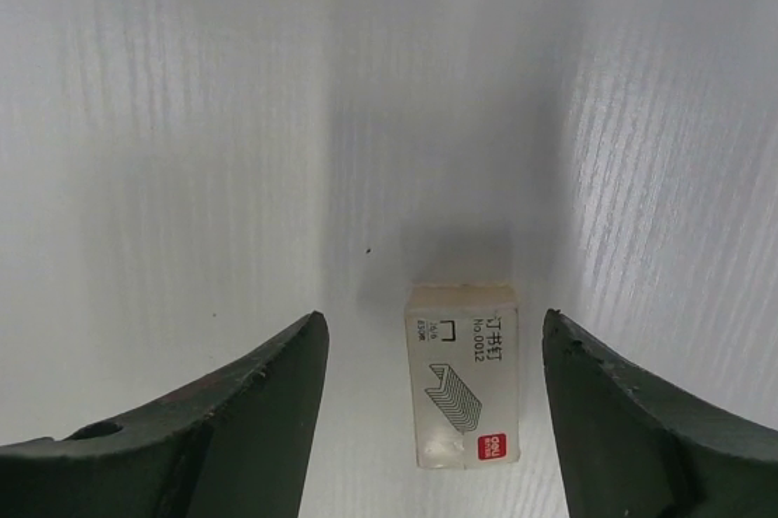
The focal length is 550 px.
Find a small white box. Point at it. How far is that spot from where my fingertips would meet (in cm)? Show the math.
Where the fingertips would meet: at (434, 325), depth ≈ 14.9 cm
Small white box: at (459, 326), depth ≈ 14.9 cm
Ahead = object depth - fingertip depth = 14.9 - 14.9 = 0.0 cm
Right of the fingertips ≈ 0.7 cm
Down from the fingertips ≈ 0.0 cm
Distance = √(ahead² + right² + down²) = √(0.0² + 0.7² + 0.0²) = 0.7 cm
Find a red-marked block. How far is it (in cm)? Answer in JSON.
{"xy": [494, 445], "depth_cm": 16.1}
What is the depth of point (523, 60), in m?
0.138
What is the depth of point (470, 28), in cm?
13.6
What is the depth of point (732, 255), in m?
0.154
